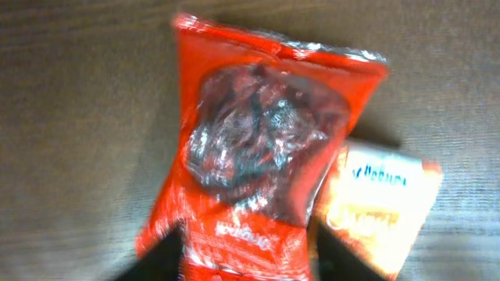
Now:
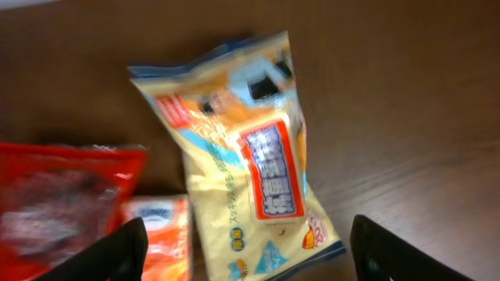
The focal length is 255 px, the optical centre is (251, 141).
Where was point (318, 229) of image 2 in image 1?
out of view
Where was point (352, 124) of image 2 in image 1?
out of view
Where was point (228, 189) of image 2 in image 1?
out of view
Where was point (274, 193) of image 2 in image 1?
out of view
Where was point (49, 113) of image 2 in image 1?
out of view
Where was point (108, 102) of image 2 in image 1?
out of view
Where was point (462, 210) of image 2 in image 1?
out of view
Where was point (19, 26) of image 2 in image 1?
out of view
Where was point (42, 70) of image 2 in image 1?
out of view
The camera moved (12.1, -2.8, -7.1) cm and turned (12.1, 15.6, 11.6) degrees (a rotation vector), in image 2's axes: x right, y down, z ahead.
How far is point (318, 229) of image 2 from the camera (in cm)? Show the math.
Same point in image 1: out of view, so can't triangulate
Depth by eye ≈ 23.0 cm
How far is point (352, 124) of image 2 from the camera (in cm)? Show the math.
Same point in image 1: out of view, so can't triangulate
Depth by eye ≈ 28.0 cm
